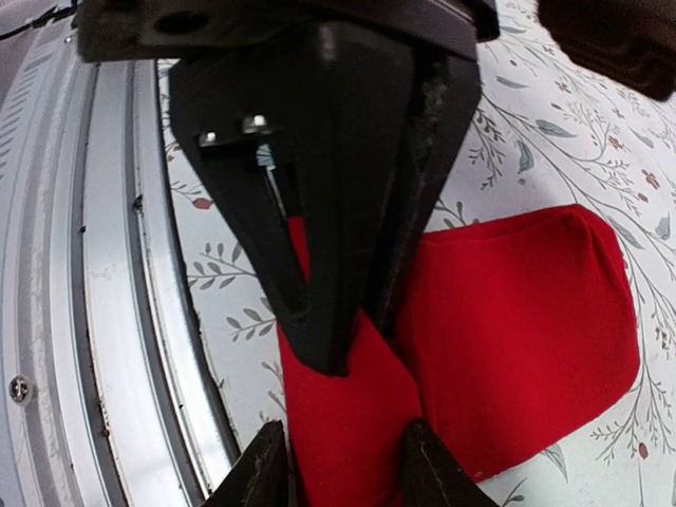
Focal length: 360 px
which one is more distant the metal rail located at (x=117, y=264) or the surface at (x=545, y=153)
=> surface at (x=545, y=153)
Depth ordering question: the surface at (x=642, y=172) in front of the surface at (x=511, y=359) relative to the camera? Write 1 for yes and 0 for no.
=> 0
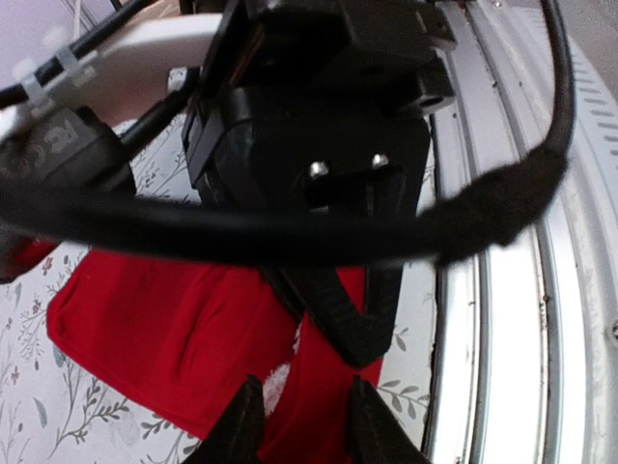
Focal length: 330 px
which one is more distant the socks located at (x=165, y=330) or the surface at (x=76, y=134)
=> socks located at (x=165, y=330)
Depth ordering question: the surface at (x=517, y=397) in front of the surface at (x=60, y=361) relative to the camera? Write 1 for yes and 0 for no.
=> 1
